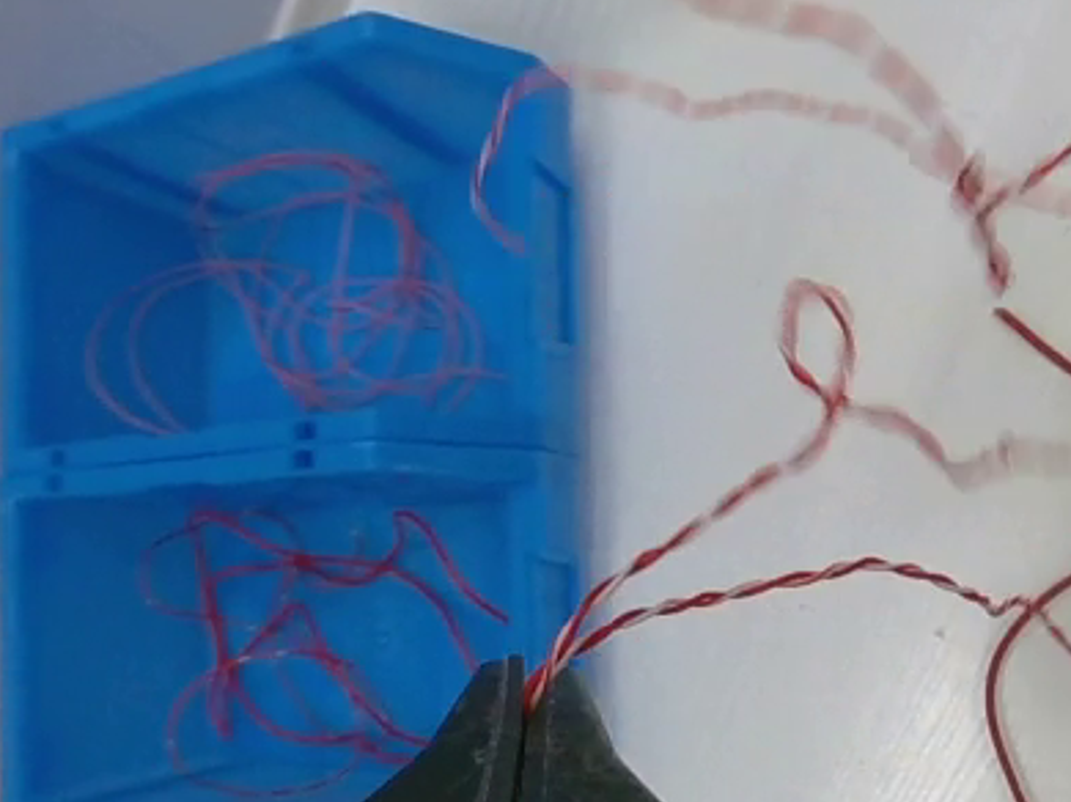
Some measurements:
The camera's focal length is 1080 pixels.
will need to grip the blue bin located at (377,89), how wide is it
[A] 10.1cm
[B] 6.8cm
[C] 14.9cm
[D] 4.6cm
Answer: C
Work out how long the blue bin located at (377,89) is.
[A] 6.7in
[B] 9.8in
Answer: B
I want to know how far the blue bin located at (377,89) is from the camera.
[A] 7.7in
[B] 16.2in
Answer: B
